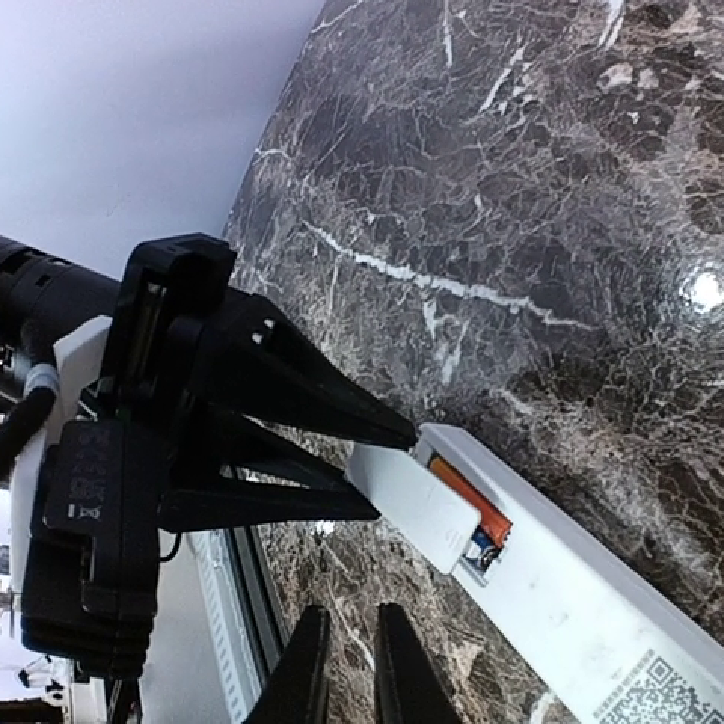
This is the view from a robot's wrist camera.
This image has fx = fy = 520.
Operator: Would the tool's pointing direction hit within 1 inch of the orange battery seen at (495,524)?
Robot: No
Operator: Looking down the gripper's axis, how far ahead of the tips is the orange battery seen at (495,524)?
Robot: 50 millimeters
